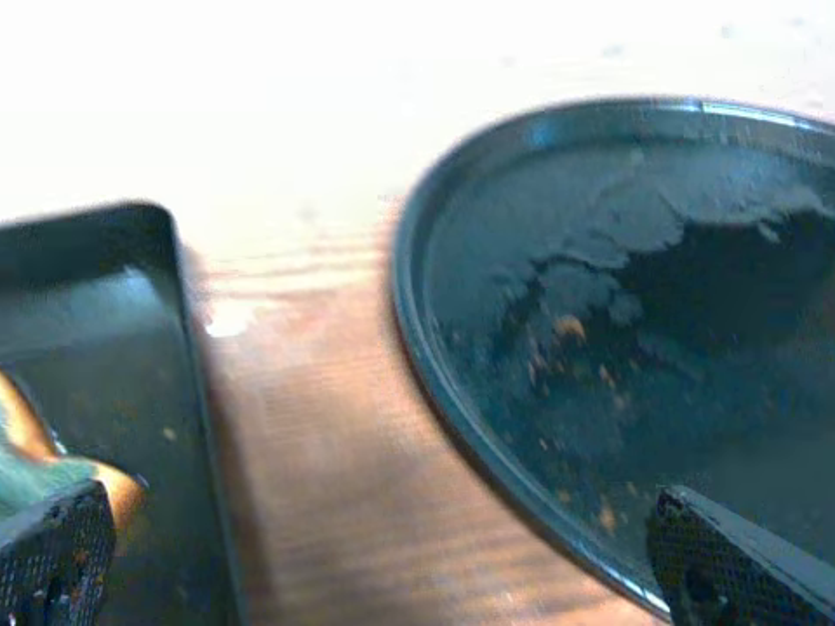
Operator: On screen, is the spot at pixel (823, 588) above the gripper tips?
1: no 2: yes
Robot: 1
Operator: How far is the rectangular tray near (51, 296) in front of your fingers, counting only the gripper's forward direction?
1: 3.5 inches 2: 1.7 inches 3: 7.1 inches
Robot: 3
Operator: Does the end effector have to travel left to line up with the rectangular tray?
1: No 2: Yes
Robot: 2
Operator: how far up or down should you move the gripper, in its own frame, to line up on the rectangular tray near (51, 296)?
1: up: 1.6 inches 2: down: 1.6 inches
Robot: 2
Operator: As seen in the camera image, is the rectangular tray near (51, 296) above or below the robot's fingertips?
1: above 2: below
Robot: 1
